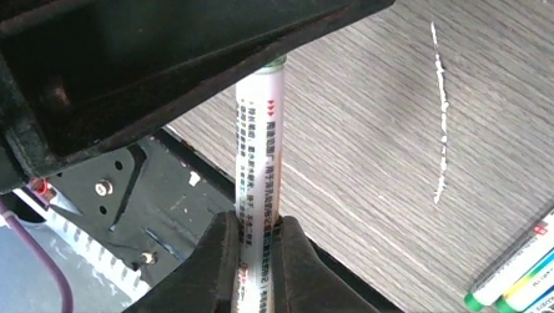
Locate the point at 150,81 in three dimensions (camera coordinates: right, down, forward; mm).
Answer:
(-22, -13, 94)

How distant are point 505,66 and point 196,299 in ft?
0.57

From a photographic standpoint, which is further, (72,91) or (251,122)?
(251,122)

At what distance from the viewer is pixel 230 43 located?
0.327 ft

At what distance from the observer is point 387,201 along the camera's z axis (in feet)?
0.84

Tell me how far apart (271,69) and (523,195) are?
155mm

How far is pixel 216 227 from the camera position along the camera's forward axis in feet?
0.41

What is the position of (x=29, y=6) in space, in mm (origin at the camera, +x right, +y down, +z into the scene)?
(-35, -21, 75)

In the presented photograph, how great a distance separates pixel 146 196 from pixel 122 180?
1.7 centimetres

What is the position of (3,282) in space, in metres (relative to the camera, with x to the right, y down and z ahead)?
(-0.232, 0.106, 0.448)

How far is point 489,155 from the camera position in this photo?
0.23 m

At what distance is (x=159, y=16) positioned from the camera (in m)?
0.09

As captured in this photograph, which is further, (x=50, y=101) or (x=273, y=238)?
(x=273, y=238)

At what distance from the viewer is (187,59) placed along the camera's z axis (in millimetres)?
97

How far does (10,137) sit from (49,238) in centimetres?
34.9

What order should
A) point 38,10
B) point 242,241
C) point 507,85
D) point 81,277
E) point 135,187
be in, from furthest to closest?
point 81,277 > point 135,187 > point 507,85 > point 242,241 > point 38,10

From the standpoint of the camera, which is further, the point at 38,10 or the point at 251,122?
the point at 251,122

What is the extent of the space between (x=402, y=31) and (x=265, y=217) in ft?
0.41

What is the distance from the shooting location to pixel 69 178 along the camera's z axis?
0.34 meters

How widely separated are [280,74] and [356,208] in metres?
0.16

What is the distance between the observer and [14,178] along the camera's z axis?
0.08m

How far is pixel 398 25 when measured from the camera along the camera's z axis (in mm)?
224

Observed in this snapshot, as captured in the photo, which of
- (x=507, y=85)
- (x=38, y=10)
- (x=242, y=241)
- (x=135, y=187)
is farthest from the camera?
(x=135, y=187)
